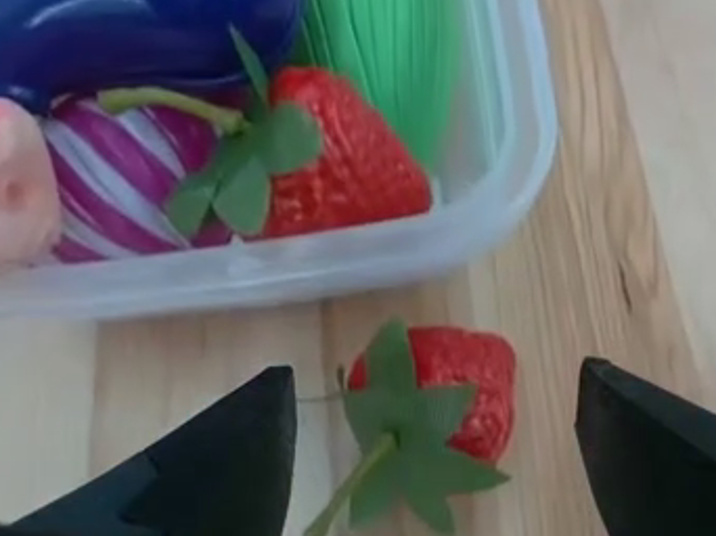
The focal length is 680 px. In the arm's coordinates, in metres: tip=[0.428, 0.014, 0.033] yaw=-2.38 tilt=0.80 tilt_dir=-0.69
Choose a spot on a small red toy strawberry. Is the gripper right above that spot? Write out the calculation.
Small red toy strawberry: pixel (430, 407)
Going straight down, the gripper lands at: (435, 417)
Offset right in the image ≈ -0.001 m
Offset up in the image ≈ 0.001 m
Image right, in the arm's axes = (cos(yaw), sin(yaw)) = (cos(-2.38), sin(-2.38)) = (-0.724, -0.690)
Image up, in the arm's axes = (-sin(yaw), cos(yaw)) = (0.690, -0.724)
Move = offset right × image right + offset up × image up = -0.001 × (-0.724, -0.690) + 0.001 × (0.690, -0.724) = (0.001, 0.000) m
Target = tip + move = (0.428, 0.014) + (0.001, 0.000) = (0.429, 0.014) m
Length of the move = √(0.001² + 0.000²) = 0.001 m
Lined up (within 0.02 m)? 0.001 < 0.02, so yes
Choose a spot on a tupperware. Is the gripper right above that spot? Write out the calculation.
Tupperware: pixel (317, 266)
Going straight down, the gripper lands at: (435, 417)
Offset right in the image ≈ -0.016 m
Offset up in the image ≈ 0.015 m
Image right, in the arm's axes = (cos(yaw), sin(yaw)) = (cos(-2.38), sin(-2.38)) = (-0.724, -0.690)
Image up, in the arm's axes = (-sin(yaw), cos(yaw)) = (0.690, -0.724)
Move = offset right × image right + offset up × image up = -0.016 × (-0.724, -0.690) + 0.015 × (0.690, -0.724) = (0.022, 0.000) m
Target = tip + move = (0.428, 0.014) + (0.022, 0.000) = (0.450, 0.014) m
Length of the move = √(0.022² + 0.000²) = 0.022 m
Lined up (within 0.02 m)? 0.022 ≥ 0.02, so no
